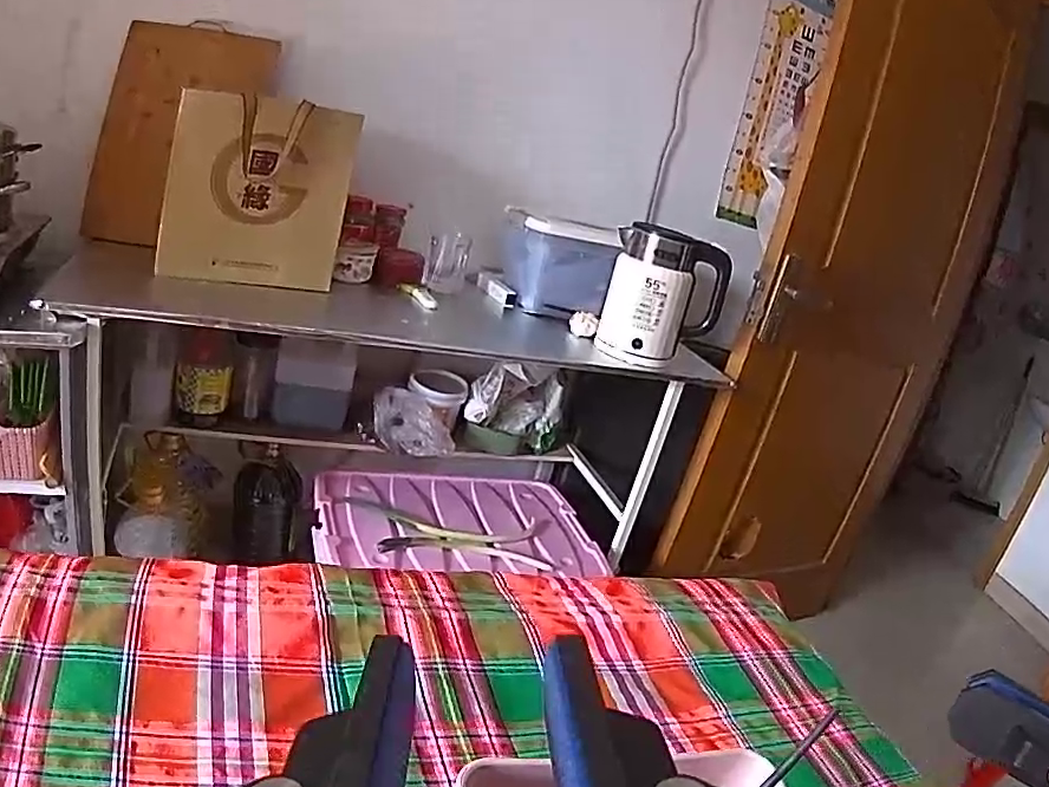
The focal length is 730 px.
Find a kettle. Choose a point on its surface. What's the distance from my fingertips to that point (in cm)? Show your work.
Where the fingertips would meet: pixel (484, 658), depth ≈ 13.1 cm
Kettle: pixel (655, 273), depth ≈ 119.3 cm
Ahead = object depth - fingertip depth = 119.3 - 13.1 = 106.2 cm
Right of the fingertips ≈ 29.1 cm
Down from the fingertips ≈ -37.0 cm
Straight-line distance = √(ahead² + right² + down²) = √(106.2² + 29.1² + (-37.0)²) = 116.2 cm
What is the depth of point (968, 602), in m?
2.385
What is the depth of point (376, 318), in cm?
116.3
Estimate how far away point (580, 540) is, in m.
1.454
